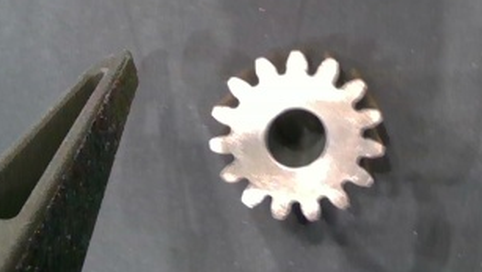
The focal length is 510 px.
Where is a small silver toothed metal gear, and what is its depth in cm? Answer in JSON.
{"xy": [297, 90], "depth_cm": 13.0}
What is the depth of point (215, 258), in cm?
15.6
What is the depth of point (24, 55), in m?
0.15
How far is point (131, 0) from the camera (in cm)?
14.4
